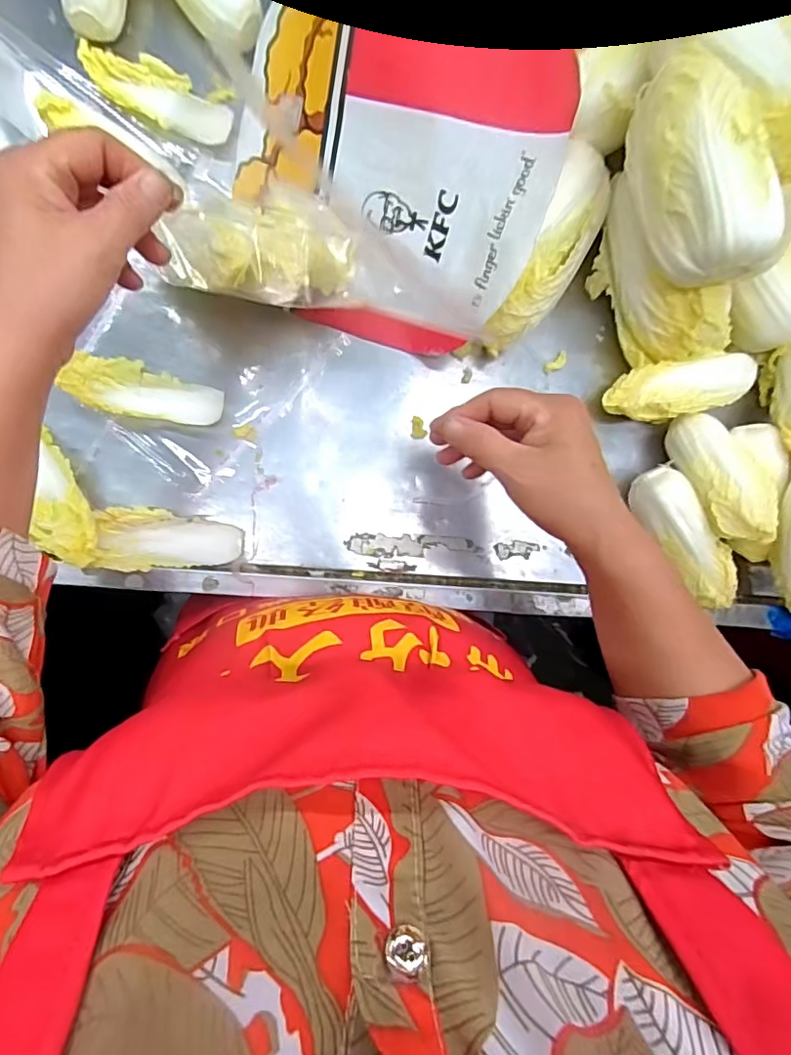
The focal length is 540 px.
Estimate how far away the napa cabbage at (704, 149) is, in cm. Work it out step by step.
Opposite edges: (676, 48), (737, 280)
True span ≈ 15.7 cm
Apparent span = sqrt((737 - 676)^2 + (280 - 48)^2) = 240 px
Depth = focal length * true span / apparent span = 540 * 15.7 / 240 = 35.3 cm
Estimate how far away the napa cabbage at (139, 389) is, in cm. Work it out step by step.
Opposite edges: (58, 373), (222, 415)
True span ≈ 14.0 cm
Apparent span = sqrt((222 - 58)^2 + (415 - 373)^2) = 169 px
Depth = focal length * true span / apparent span = 540 * 14.0 / 169 = 44.7 cm
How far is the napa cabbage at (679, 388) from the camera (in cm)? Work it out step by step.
Opposite edges: (600, 401), (756, 379)
True span ≈ 13.2 cm
Apparent span = sqrt((756 - 600)^2 + (401 - 379)^2) = 158 px
Depth = focal length * true span / apparent span = 540 * 13.2 / 158 = 45.1 cm
